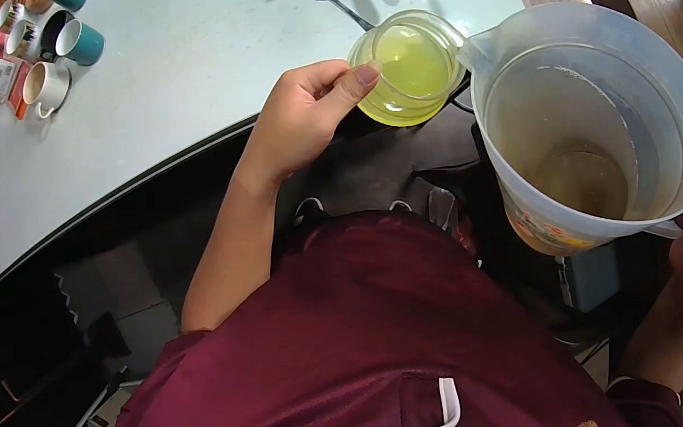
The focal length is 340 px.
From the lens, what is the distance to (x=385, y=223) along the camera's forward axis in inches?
17.04

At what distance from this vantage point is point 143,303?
5.028ft

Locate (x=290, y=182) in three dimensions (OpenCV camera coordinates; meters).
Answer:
(-0.216, -0.132, 1.437)

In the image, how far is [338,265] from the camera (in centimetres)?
32.1

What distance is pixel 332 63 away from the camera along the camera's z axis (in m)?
0.247

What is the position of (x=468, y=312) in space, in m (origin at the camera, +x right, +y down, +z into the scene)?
(0.107, 0.084, 0.266)

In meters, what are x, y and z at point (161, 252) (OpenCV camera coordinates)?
(-0.912, 0.192, 1.538)

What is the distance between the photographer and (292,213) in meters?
1.416

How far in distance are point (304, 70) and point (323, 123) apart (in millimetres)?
47

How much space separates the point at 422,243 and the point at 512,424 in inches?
9.70

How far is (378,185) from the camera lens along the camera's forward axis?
1432 millimetres

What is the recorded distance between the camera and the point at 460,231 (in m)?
1.169

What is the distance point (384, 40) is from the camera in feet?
1.195

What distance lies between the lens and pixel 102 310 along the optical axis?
55.04 inches

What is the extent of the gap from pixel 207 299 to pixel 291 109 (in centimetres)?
19.3
